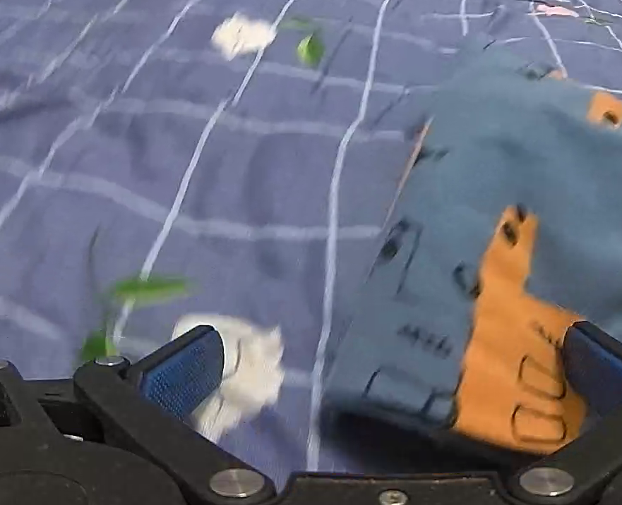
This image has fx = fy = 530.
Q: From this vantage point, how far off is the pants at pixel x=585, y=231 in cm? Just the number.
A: 16.1
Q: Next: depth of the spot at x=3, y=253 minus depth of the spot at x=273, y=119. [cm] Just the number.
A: -7.7
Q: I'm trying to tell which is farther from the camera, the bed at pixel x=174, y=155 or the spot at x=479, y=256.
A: bed at pixel x=174, y=155
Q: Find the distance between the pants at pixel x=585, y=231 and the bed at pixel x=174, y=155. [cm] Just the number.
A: 17.5
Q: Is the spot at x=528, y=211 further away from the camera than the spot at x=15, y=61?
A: No.
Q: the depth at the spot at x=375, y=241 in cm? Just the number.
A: 19.8
